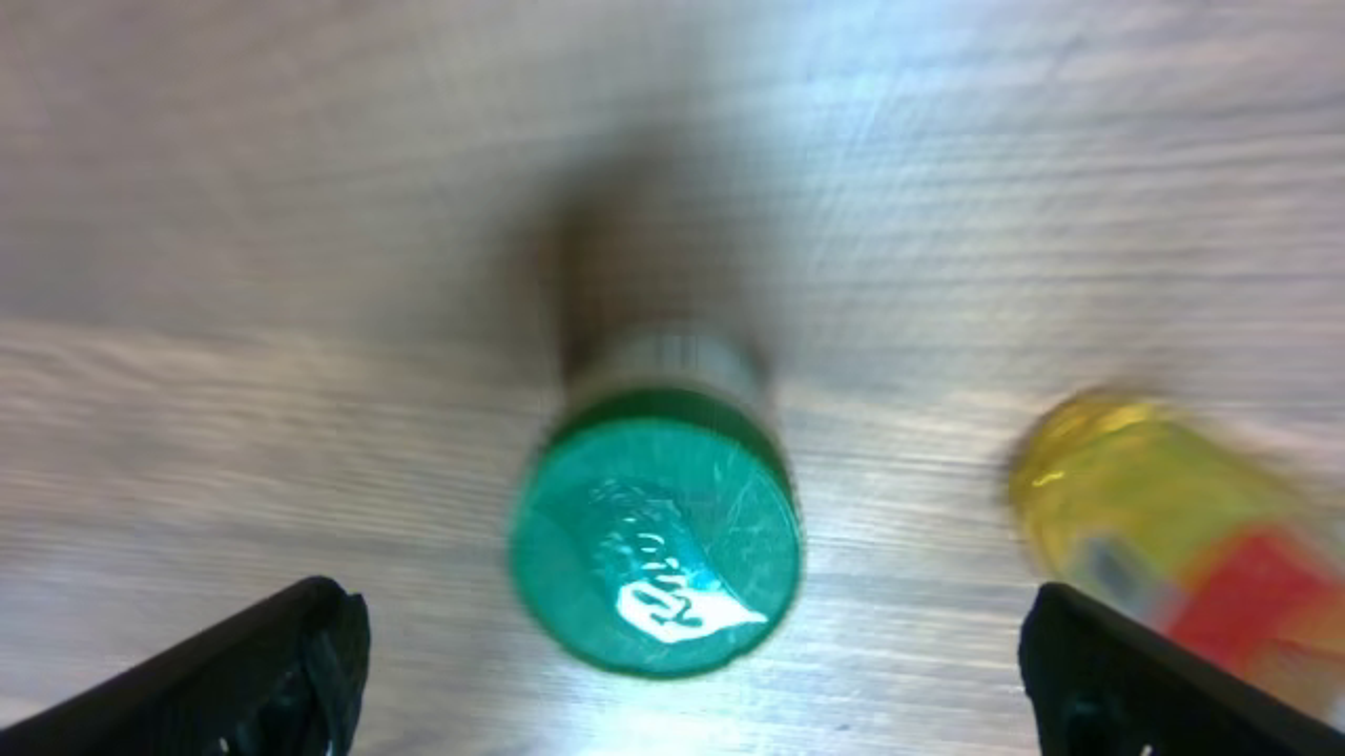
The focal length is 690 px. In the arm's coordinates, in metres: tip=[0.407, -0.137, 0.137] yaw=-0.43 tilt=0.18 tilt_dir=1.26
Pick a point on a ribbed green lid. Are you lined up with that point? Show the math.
Ribbed green lid: pixel (656, 557)
Spot straight below the gripper: (676, 453)
Error right in the image ≈ -0.004 m
Error up in the image ≈ -0.026 m
Image right, in the arm's axes = (cos(yaw), sin(yaw)) = (cos(-0.43), sin(-0.43)) = (0.909, -0.417)
Image up, in the arm's axes = (-sin(yaw), cos(yaw)) = (0.417, 0.909)
Move = error right * image right + error up * image up = -0.004 * (0.909, -0.417) + (-0.026) * (0.417, 0.909) = (-0.014, -0.022) m
New position = tip + move = (0.407, -0.137) + (-0.014, -0.022) = (0.393, -0.159) m
Distance to move = sqrt((-0.014)^2 + (-0.022)^2) = 0.026 m
Lined up (within 0.02 m)? 0.026 >= 0.02, so no
